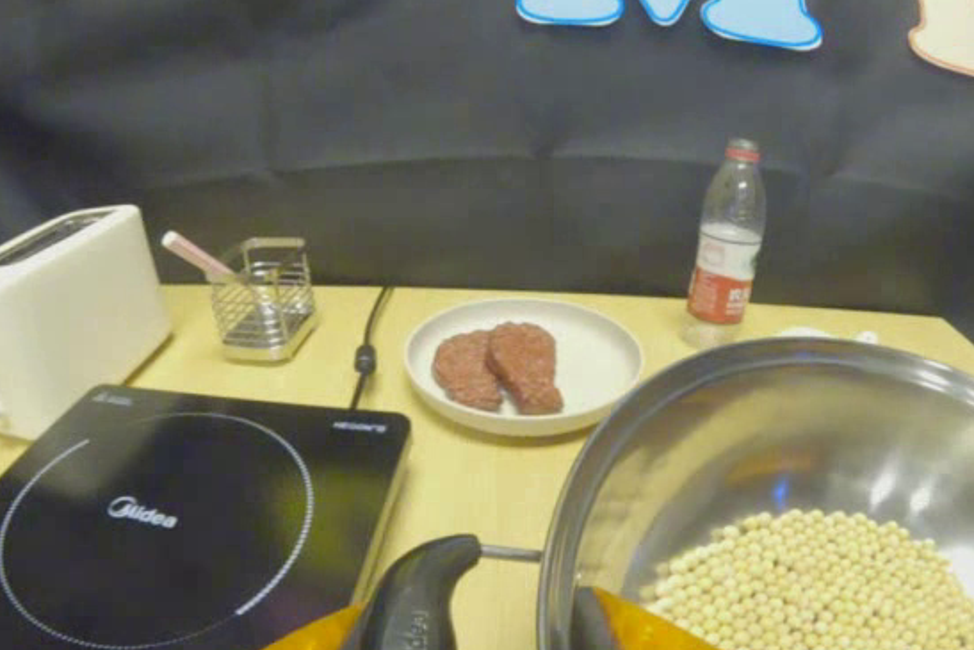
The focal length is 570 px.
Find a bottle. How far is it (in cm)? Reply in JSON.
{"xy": [732, 218], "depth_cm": 46.4}
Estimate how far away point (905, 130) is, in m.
0.456
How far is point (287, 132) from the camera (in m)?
0.583
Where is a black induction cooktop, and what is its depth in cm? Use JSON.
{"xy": [171, 535], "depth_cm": 27.2}
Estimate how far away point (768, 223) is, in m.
0.564
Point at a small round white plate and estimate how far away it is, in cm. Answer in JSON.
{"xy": [599, 351], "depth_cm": 52.7}
